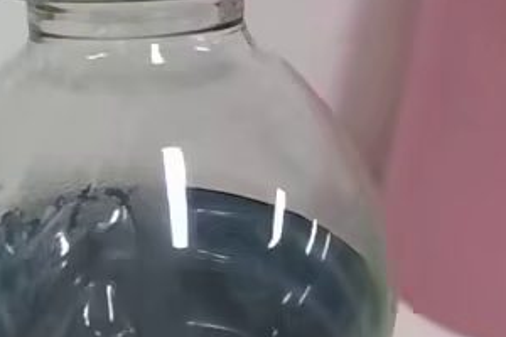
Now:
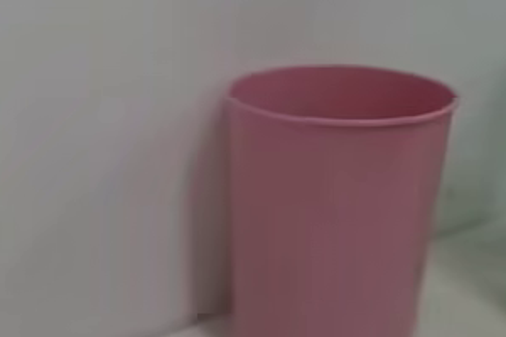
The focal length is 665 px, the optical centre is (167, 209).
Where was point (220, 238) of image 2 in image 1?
[388, 104]
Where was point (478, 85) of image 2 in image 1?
out of view
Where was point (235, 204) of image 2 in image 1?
[423, 36]
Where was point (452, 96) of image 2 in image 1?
out of view
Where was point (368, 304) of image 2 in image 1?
out of view
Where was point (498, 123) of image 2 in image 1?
out of view
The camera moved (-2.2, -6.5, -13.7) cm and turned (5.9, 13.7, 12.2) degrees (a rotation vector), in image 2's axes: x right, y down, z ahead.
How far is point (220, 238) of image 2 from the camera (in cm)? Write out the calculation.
In image 1: (388, 104)
Lens distortion: small
Without the rotation = (388, 104) rotated by (-5.9, -13.7, -12.2) degrees = (203, 151)
Parallax in y = 151 - 238 = -87 px
Pixels from centre = 151 - 209 = -58 px
Depth = (focal length × move down - pixels from centre × move ahead) / parallax = (665 × (-6.5) - (-58) × (-13.7)) / (-87) = (-4322.5 - 794.6) / (-87) = -5117.1 / (-87) = 58.8 cm
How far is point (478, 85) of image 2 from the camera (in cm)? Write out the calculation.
In image 1: out of view, so can't triangulate
Depth by eye ≈ 67.7 cm
